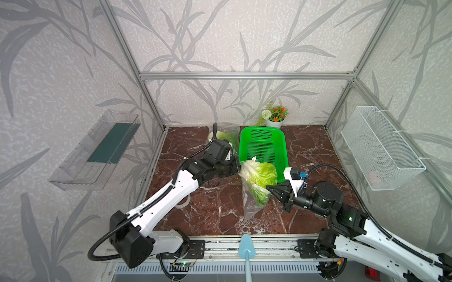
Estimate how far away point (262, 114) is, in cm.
110.2
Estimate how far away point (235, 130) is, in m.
1.109
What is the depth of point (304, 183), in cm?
52.8
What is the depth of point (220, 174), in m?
0.631
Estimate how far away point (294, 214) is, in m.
0.850
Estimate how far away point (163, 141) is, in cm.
116.3
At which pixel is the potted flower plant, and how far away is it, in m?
(274, 117), 1.101 m
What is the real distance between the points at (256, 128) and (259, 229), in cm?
56.9
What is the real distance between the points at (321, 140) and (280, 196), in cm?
71.2
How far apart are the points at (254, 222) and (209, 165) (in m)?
0.455
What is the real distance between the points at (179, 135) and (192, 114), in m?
0.171
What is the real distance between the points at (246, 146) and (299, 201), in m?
0.600
